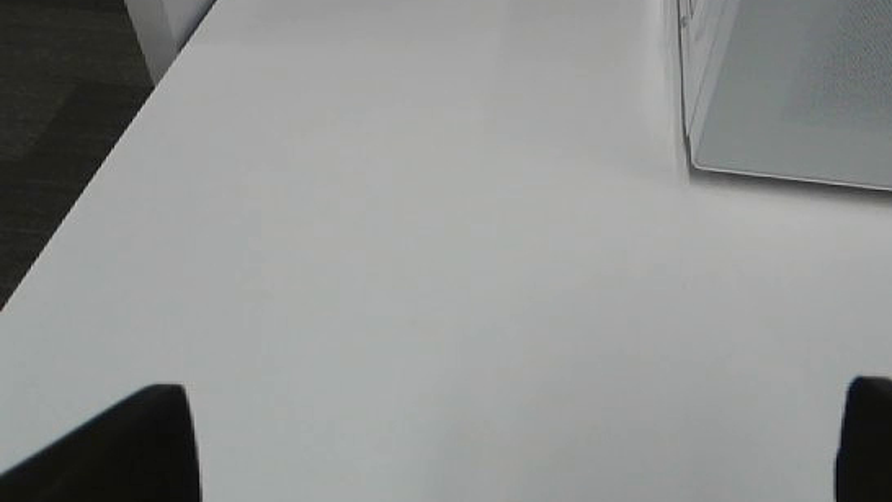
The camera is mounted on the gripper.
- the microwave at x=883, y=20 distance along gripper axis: 27 centimetres
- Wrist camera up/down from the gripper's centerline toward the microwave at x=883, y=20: Up
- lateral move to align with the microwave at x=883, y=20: 17 centimetres right
